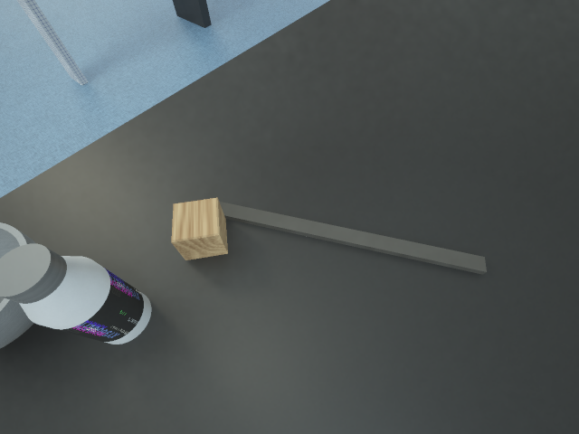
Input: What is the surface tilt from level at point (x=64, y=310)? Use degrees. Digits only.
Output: 67
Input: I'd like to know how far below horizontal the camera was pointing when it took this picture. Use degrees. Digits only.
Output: 58
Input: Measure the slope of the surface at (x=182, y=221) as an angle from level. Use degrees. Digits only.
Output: 0
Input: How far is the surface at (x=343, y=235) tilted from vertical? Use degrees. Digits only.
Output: 89
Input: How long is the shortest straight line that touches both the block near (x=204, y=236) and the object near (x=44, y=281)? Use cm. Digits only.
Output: 4.5
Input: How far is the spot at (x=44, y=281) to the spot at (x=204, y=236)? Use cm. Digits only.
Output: 10.9
